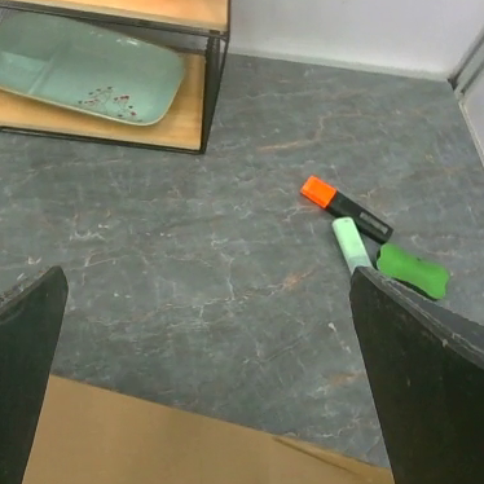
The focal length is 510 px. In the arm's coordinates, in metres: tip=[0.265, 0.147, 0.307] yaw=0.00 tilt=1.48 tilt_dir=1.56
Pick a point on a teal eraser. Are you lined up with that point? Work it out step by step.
Teal eraser: pixel (348, 237)
Where the gripper would land if lowered straight down: (153, 458)
Offset right in the picture ~ 0.184 m
Offset up in the picture ~ 0.205 m
Picture right, in the arm's axes = (cos(yaw), sin(yaw)) = (cos(0.00), sin(0.00)) = (1.000, 0.000)
Picture up, in the arm's axes = (-sin(yaw), cos(yaw)) = (0.000, 1.000)
Move = offset right * picture right + offset up * picture up = 0.184 * (1.000, 0.000) + 0.205 * (0.000, 1.000) = (0.184, 0.205) m
New position = tip + move = (0.265, 0.147) + (0.184, 0.205) = (0.449, 0.352) m
Distance to move = sqrt(0.184**2 + 0.205**2) = 0.275 m
Lined up (within 0.02 m)? 0.275 >= 0.02, so no
